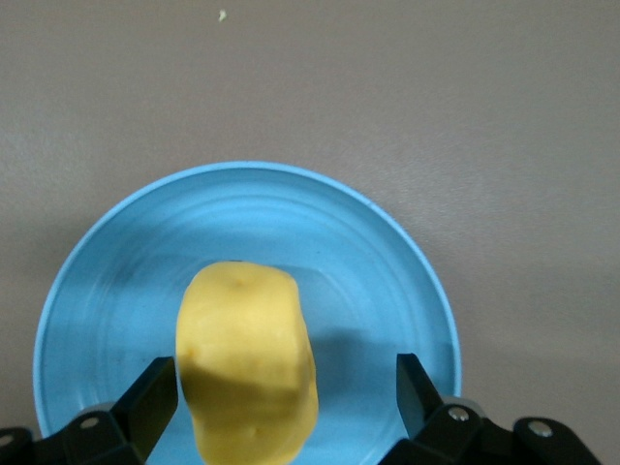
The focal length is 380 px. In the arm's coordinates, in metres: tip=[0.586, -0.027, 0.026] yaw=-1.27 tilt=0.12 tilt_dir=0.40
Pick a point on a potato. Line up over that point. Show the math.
Potato: at (246, 363)
Going straight down, the gripper lands at: (287, 370)
Gap right in the picture ≈ -0.013 m
Gap up in the picture ≈ 0.011 m
Picture right, in the arm's axes = (cos(yaw), sin(yaw)) = (cos(-1.27), sin(-1.27)) = (0.296, -0.955)
Picture up, in the arm's axes = (-sin(yaw), cos(yaw)) = (0.955, 0.296)
Move = gap right * picture right + gap up * picture up = -0.013 * (0.296, -0.955) + 0.011 * (0.955, 0.296) = (0.007, 0.016) m
New position = tip + move = (0.586, -0.027) + (0.007, 0.016) = (0.593, -0.011) m
Distance to move = sqrt(0.007^2 + 0.016^2) = 0.017 m
Lined up before the move (within 0.02 m)? 0.017 < 0.02, so yes
